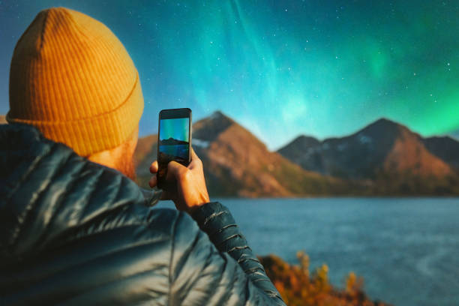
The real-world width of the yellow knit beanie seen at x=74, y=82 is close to eight inches.
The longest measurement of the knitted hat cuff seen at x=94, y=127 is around eight inches.
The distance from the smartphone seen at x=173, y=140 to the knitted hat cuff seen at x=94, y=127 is six inches.
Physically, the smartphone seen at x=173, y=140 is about six inches in length.
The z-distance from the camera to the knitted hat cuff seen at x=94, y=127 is nineteen inches.
